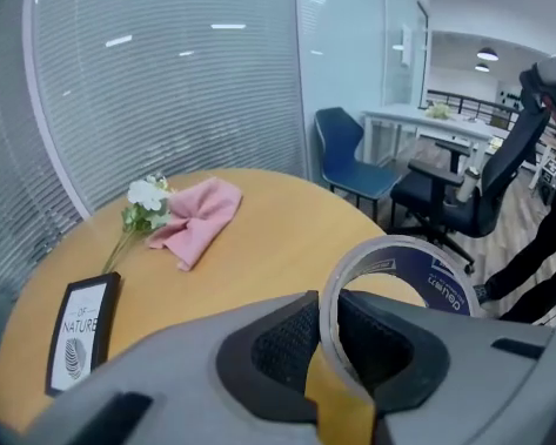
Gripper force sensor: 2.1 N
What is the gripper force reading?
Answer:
2.1 N
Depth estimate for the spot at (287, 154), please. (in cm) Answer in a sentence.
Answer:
The camera is 96.0 cm from the spot at (287, 154).
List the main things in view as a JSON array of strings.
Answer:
["round wooden table", "roll of tape", "gripper", "pink cloth", "white flower", "framed sign", "blue chair", "black office chair", "white table", "window blinds", "ceiling lights", "person's legs"]
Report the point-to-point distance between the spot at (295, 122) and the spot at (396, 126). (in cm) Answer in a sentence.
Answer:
I'd say 165.9 cm.
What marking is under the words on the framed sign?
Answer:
There is a dark oval design made of curved lines, like a fingerprint.
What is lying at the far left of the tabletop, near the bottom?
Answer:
A black-framed sign
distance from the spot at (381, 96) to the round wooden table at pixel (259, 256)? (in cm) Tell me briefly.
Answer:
Somewhere around 181.7 cm.
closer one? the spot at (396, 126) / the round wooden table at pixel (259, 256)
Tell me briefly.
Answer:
Should be the round wooden table at pixel (259, 256).
